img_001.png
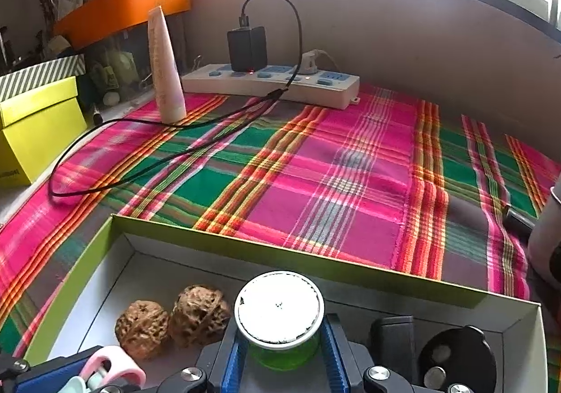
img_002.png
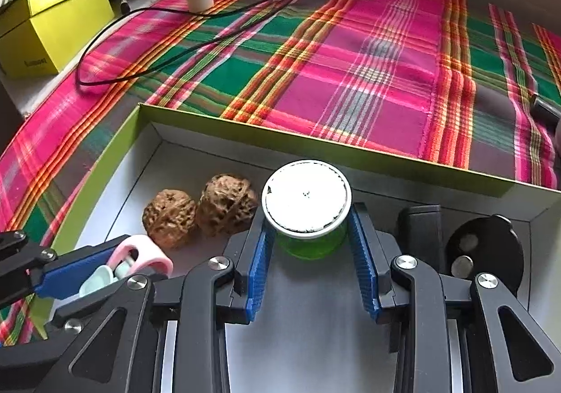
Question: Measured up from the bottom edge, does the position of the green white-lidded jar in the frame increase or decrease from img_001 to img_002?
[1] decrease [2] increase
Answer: [2] increase

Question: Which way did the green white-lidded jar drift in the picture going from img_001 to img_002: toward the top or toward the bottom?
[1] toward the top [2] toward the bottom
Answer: [1] toward the top

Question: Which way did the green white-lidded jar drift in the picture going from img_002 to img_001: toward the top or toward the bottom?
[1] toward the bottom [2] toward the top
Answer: [1] toward the bottom

